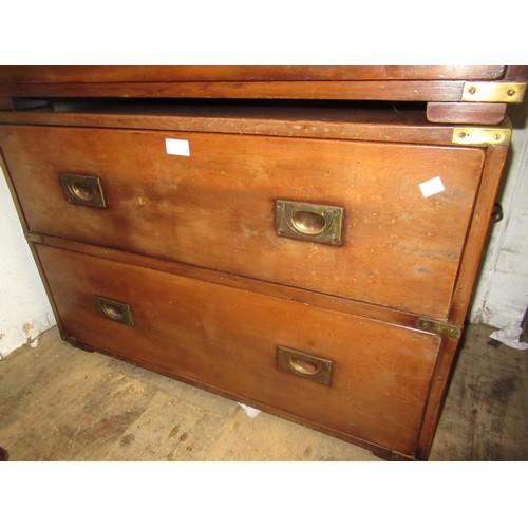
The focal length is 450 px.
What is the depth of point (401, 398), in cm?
68.0
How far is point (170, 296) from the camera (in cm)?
80.2
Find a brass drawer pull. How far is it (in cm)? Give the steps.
Position in the image: (309, 222)
Edge pixels: (276, 214), (342, 228)
Size in pixels = sqrt((342 - 276)^2 + (228 - 214)^2) = 67 px
Physical size: about 9.3 cm
Distance from the camera = focal length * physical size / size in pixels = 450 * 9.3 / 67 = 62.5 cm
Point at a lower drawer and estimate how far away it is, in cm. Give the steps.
Position in the image: (251, 345)
Edge pixels: (49, 282), (426, 399)
Size in pixels = sqrt((426 - 49)^2 + (399 - 282)^2) = 395 px
Physical size: about 67.2 cm
Distance from the camera = focal length * physical size / size in pixels = 450 * 67.2 / 395 = 76.6 cm
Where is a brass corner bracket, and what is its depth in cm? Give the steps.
Position in the image: (493, 92)
Edge pixels: (463, 93), (525, 91)
Size in pixels = sqrt((525 - 463)^2 + (93 - 91)^2) = 62 px
Physical size: about 6.6 cm
Distance from the camera = focal length * physical size / size in pixels = 450 * 6.6 / 62 = 47.9 cm
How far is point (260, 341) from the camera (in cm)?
75.3
